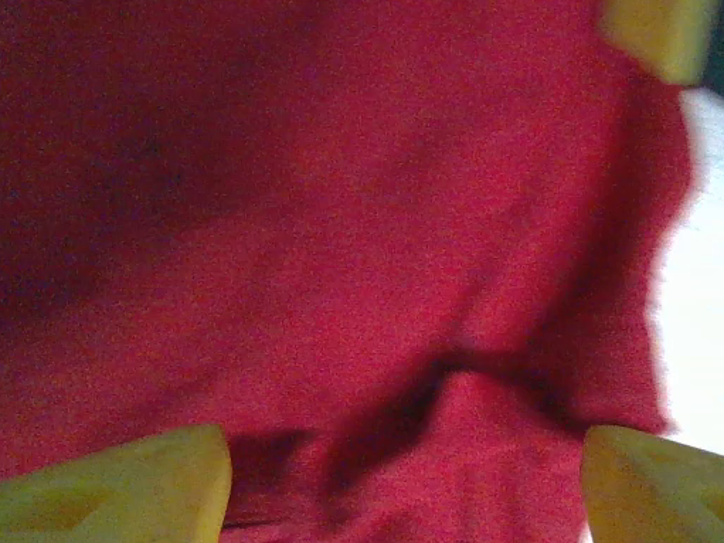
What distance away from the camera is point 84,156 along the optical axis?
5.26 inches

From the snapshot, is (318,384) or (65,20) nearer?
(65,20)

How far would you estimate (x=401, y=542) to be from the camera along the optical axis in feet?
0.595

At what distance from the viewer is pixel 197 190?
143 mm

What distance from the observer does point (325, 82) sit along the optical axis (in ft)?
0.483

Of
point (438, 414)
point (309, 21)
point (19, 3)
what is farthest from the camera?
point (438, 414)

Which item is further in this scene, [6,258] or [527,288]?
[527,288]

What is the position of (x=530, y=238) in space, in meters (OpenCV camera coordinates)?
(0.056, -0.011, 0.180)

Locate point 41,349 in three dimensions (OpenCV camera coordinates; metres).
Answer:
(-0.075, 0.018, 0.134)

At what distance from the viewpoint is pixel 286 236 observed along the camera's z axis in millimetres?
149

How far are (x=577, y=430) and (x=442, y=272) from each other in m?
0.070

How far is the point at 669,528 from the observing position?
0.210 feet

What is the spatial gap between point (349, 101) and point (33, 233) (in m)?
0.084

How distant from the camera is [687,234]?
220 mm

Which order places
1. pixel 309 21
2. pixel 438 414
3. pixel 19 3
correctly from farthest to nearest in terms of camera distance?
pixel 438 414, pixel 309 21, pixel 19 3

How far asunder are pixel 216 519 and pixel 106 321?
6.4cm

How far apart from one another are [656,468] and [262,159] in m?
0.113

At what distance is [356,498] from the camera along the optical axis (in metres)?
0.166

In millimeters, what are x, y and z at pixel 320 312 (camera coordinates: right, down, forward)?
(-11, 11, 155)

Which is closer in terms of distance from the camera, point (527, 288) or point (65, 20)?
point (65, 20)

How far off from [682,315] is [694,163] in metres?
0.068

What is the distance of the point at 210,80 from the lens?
0.460 ft

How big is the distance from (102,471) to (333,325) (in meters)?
0.086
